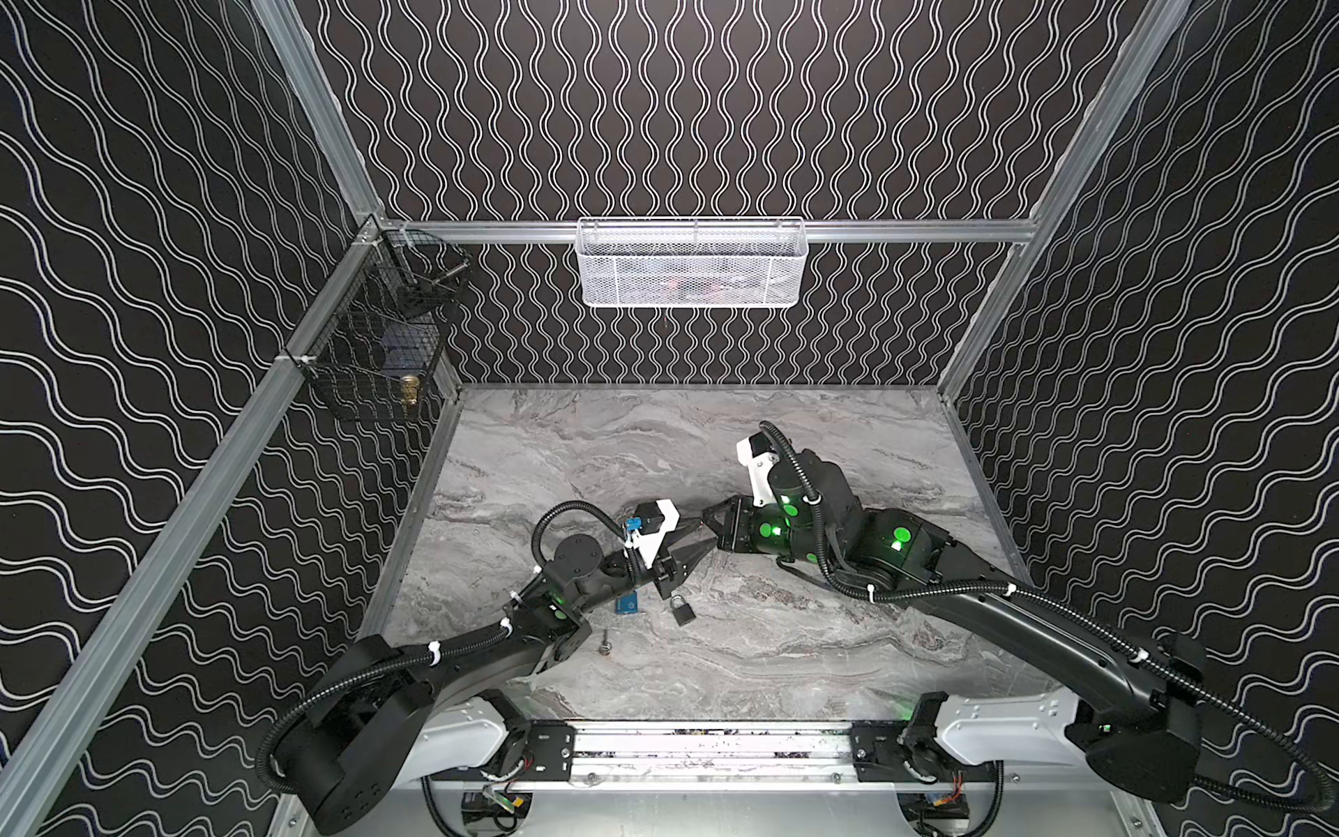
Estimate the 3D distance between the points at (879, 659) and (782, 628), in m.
0.159
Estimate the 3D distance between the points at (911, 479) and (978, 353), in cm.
33.6
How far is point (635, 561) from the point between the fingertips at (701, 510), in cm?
10.9
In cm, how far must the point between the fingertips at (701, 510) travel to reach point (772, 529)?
13.5
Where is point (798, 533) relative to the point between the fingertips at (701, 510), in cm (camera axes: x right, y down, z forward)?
8.8, 0.1, -16.6
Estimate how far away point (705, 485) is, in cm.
105.5
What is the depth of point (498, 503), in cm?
102.8
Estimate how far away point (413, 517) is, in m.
1.057
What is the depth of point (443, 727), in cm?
55.3
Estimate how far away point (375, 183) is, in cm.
89.2
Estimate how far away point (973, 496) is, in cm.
104.1
